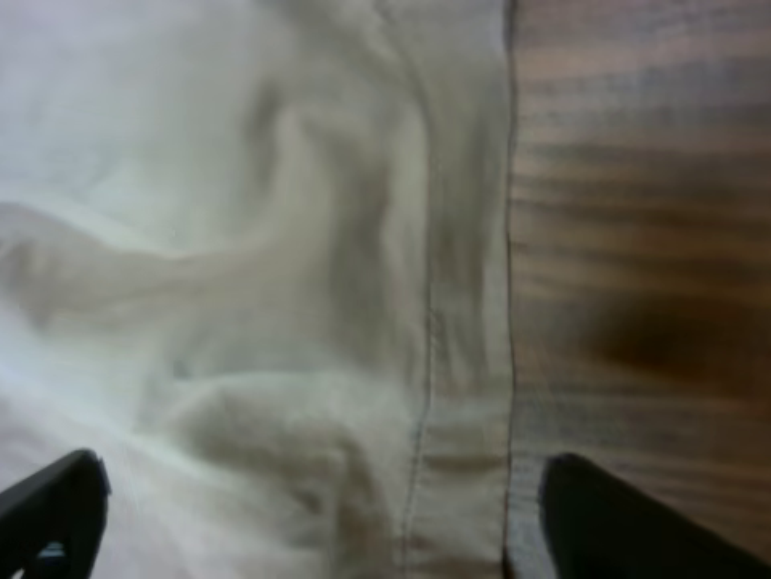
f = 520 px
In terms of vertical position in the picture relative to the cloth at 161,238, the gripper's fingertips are further down.
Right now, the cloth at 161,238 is 10.7 centimeters from the gripper tips.
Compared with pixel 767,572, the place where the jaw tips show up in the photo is higher.
